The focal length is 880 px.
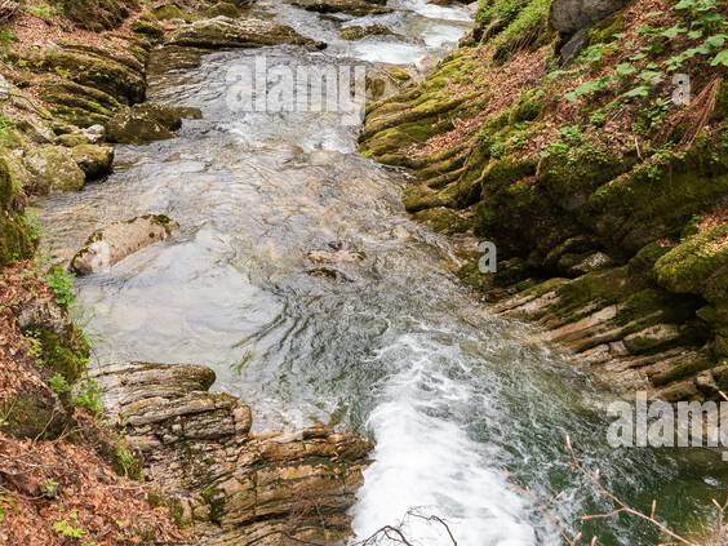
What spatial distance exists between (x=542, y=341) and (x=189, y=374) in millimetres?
4093

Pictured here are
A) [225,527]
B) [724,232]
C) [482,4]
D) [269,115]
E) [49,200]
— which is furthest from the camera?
[482,4]

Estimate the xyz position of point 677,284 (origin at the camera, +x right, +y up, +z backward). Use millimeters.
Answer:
(3267, -81, -9644)

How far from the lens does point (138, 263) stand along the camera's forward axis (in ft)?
37.4

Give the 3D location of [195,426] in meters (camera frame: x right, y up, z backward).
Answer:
(-1.62, -1.44, -8.53)

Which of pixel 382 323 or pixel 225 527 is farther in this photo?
pixel 382 323

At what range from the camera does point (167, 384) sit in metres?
9.03

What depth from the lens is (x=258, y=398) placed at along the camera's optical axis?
9.45 m

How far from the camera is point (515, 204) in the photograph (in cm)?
1137

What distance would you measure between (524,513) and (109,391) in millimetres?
4060

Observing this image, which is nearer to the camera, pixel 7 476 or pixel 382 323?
pixel 7 476

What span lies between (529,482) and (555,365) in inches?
70.4

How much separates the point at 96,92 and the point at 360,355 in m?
8.61

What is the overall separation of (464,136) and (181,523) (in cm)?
841

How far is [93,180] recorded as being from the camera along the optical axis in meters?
13.4

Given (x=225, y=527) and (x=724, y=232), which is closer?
(x=225, y=527)

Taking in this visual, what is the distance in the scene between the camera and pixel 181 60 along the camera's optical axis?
19.0 m

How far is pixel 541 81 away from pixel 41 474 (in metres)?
9.09

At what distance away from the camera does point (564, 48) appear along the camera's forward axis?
12.9 metres

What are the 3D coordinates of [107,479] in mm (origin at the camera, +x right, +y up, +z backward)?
(-1969, -1552, -6837)

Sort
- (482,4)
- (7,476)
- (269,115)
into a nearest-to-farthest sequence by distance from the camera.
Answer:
(7,476)
(269,115)
(482,4)

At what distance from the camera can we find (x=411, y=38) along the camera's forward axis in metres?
21.3

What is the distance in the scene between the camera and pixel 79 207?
492 inches
